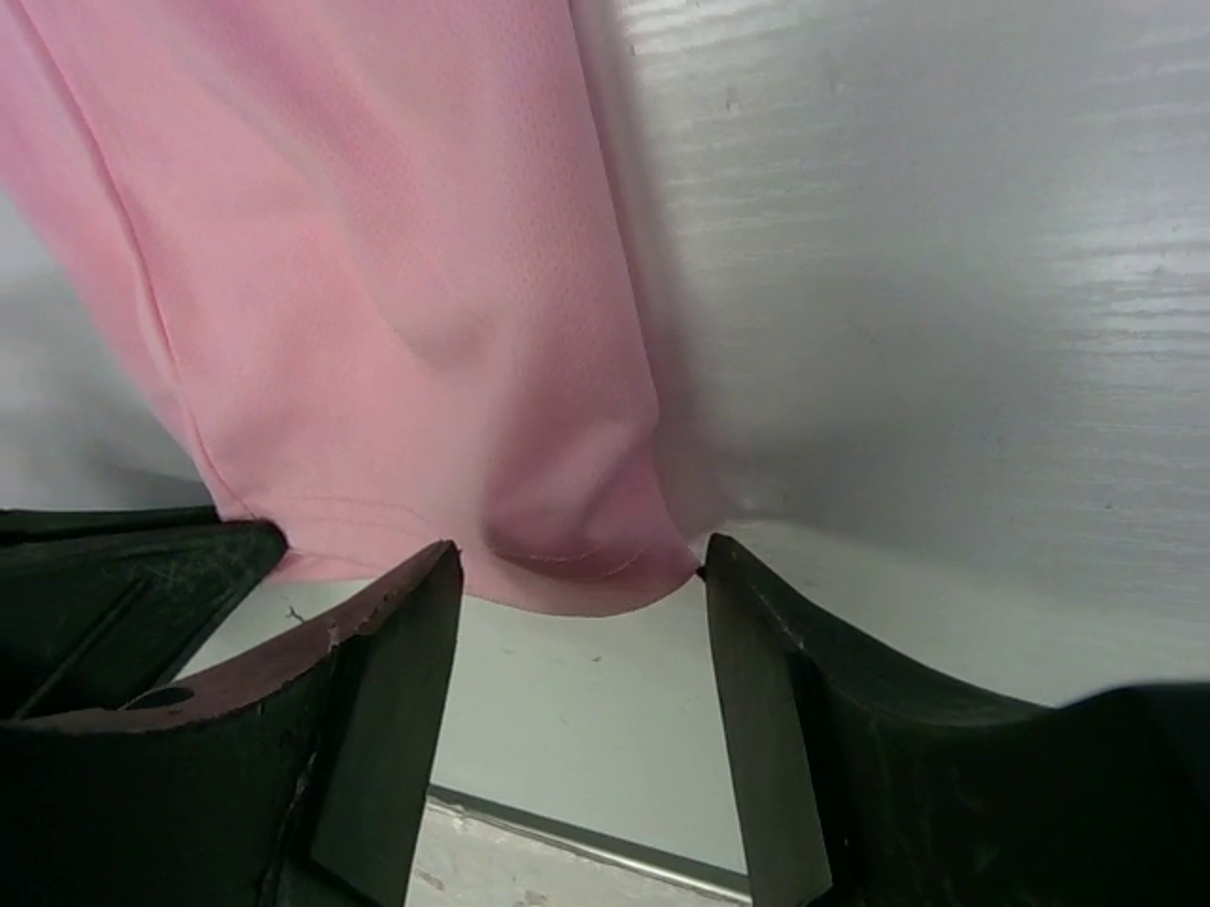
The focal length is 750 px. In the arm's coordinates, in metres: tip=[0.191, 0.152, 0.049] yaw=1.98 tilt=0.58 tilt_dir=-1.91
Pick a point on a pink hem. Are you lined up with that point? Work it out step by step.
Pink hem: at (568, 548)
Where the gripper would land: (610, 523)
Error right in the image ≈ -0.010 m
Error up in the image ≈ -0.008 m
Image right, in the arm's axes = (cos(yaw), sin(yaw)) = (cos(1.98), sin(1.98)) = (-0.398, 0.917)
Image up, in the arm's axes = (-sin(yaw), cos(yaw)) = (-0.917, -0.398)
Move = error right × image right + error up × image up = -0.010 × (-0.398, 0.917) + (-0.008) × (-0.917, -0.398) = (0.011, -0.006) m
Target = tip + move = (0.191, 0.152) + (0.011, -0.006) = (0.202, 0.146) m
Distance to move = √(0.011² + (-0.006)²) = 0.013 m
Lined up (within 0.02 m)? 0.013 < 0.02, so yes
